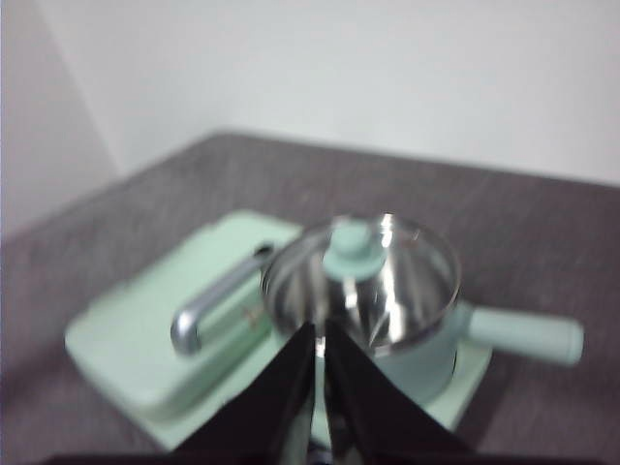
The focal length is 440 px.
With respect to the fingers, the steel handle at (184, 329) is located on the left.
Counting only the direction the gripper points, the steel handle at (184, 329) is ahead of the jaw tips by 20.8 centimeters.
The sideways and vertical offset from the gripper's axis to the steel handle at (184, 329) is 11.2 centimeters left and 13.8 centimeters down.
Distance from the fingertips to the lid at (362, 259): 21.5 centimeters.
